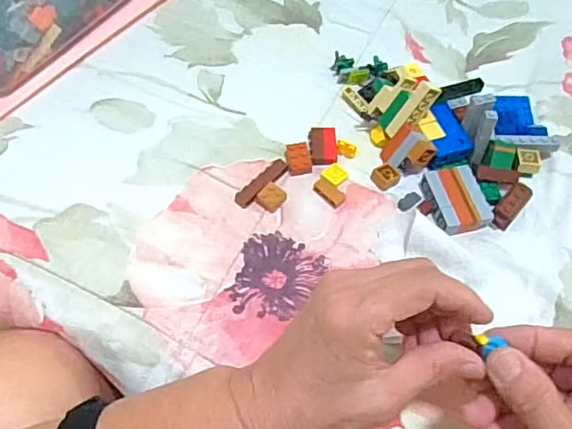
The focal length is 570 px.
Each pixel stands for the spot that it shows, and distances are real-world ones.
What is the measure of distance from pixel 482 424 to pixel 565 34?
0.37m

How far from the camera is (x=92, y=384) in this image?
37.5 centimetres

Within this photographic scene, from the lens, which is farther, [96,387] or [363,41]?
[363,41]

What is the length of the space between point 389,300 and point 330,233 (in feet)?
0.49

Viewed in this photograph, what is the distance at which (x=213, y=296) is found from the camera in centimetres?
38.7

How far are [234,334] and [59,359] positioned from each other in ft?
0.38

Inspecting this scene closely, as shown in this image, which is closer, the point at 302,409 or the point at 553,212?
the point at 302,409

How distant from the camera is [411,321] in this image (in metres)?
0.32

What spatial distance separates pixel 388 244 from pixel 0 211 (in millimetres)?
280

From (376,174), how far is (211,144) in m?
0.13

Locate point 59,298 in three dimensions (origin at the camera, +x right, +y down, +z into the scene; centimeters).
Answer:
(-15.2, 5.6, 38.4)

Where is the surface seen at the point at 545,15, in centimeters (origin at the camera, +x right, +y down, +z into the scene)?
(23.6, -18.1, 52.0)

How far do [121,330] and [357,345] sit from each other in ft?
0.59

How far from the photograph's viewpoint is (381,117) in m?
0.45

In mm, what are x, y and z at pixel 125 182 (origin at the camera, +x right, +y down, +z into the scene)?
(-121, -24, 429)

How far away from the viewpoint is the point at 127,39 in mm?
502

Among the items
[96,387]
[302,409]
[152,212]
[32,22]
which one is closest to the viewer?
[302,409]

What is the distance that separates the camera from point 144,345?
37.3 cm

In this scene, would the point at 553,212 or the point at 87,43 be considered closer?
the point at 553,212

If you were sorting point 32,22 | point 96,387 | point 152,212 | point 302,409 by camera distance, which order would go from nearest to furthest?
point 302,409
point 96,387
point 152,212
point 32,22

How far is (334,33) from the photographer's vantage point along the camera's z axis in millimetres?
512

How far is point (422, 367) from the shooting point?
0.944ft

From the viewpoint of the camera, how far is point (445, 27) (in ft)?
1.71
